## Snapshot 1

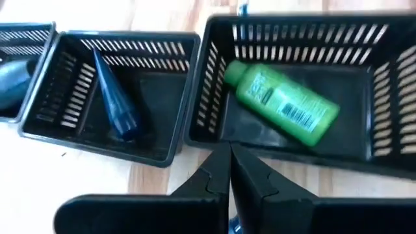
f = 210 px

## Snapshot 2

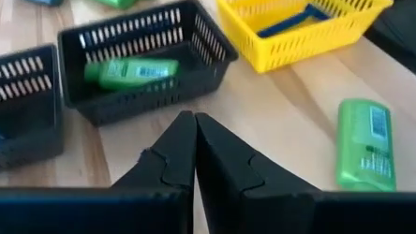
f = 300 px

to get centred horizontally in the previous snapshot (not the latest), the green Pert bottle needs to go left.
